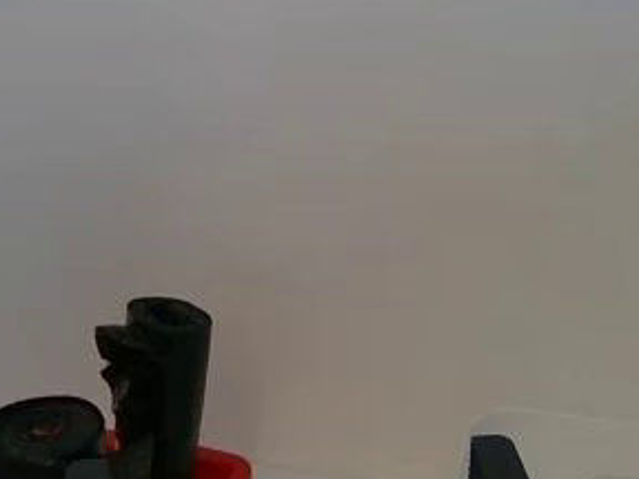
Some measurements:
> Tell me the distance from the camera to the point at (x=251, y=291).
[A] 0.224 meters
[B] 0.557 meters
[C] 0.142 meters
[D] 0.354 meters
[B]
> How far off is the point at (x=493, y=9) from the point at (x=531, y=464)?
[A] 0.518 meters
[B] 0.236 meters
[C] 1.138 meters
[B]
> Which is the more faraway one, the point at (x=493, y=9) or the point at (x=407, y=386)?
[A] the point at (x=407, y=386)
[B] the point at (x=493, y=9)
[A]
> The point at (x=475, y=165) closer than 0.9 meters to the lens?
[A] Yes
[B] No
[A]
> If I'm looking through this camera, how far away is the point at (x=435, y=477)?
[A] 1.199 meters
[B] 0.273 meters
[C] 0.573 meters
[C]
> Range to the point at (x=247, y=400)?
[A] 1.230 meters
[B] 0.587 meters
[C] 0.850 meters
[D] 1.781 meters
[B]
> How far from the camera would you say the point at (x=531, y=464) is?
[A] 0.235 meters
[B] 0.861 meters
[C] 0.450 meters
[C]
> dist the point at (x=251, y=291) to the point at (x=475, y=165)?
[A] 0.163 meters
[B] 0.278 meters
[A]
